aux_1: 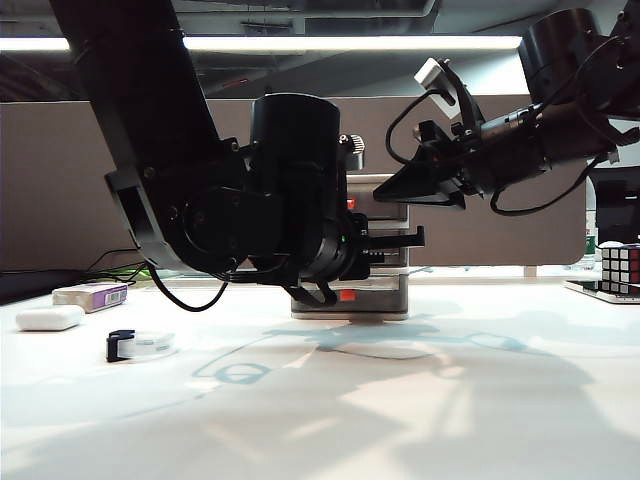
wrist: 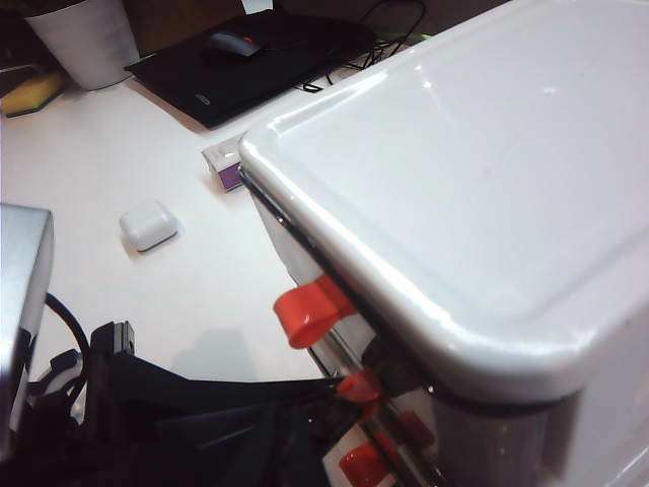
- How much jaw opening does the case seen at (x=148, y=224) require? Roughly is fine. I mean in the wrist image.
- ~46mm
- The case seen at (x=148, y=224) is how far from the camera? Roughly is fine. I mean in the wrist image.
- ~403mm
